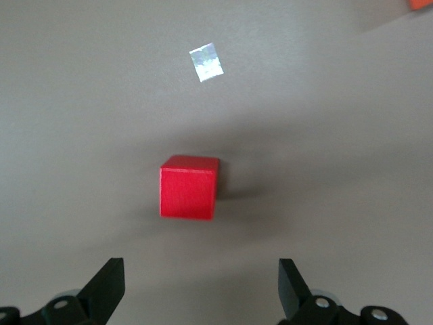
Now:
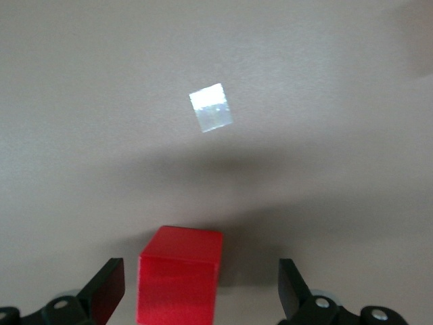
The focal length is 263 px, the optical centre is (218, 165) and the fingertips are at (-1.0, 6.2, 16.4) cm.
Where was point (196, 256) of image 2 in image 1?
[200, 169]
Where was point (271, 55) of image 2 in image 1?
[251, 19]
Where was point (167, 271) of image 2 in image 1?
[180, 178]
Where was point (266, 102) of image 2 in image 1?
[248, 56]
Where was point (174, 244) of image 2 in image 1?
[183, 163]
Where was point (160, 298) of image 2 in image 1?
[175, 197]
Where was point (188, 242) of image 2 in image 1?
[193, 162]
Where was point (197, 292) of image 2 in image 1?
[201, 192]
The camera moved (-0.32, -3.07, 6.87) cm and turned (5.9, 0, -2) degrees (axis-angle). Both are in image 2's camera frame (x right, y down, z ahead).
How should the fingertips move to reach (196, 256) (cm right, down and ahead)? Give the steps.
Match in image 1: (200, 169)
Lens distortion: small
Corrected for the turn = (200, 169) rotated by (-5.9, 0, 2) degrees = (199, 196)
Parallax in y = 196 - 256 = -60 px
Pixels from centre = 196 - 165 = 31 px
Depth = (focal length × move down - pixels from centre × move ahead) / parallax = (263 × (-3.07) - 31 × 6.87) / (-60) = (-807.41 - 212.97) / (-60) = -1020.38 / (-60) = 17.0 cm
Right of the camera = (x - centre x) × depth / focal length = (196 - 218) × 17.0 / 263 = -1.4 cm
Down from the camera = (y - centre y) × depth / focal length = (256 - 165) × 17.0 / 263 = 5.9 cm
Offset = (right, down, depth) - fingertips = (-1.4, 5.9, 17.0) - (-1.0, 6.2, 16.4) = (-0.4, -0.3, 0.6) cm
Between the fingers? maybe
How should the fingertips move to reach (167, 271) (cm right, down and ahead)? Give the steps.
Match in image 1: (180, 178)
Lens distortion: small
Corrected for the turn = (180, 178) rotated by (-5.9, 0, 2) degrees = (179, 204)
Parallax in y = 204 - 271 = -67 px
Pixels from centre = 204 - 165 = 39 px
Depth = (focal length × move down - pixels from centre × move ahead) / parallax = (263 × (-3.07) - 39 × 6.87) / (-67) = (-807.41 - 267.93) / (-67) = -1075.34 / (-67) = 16.0 cm
Right of the camera = (x - centre x) × depth / focal length = (167 - 218) × 16.0 / 263 = -3.1 cm
Down from the camera = (y - centre y) × depth / focal length = (271 - 165) × 16.0 / 263 = 6.4 cm
Offset = (right, down, depth) - fingertips = (-3.1, 6.4, 16.0) - (-1.0, 6.2, 16.4) = (-2.1, 0.2, -0.4) cm
Between the fingers? maybe
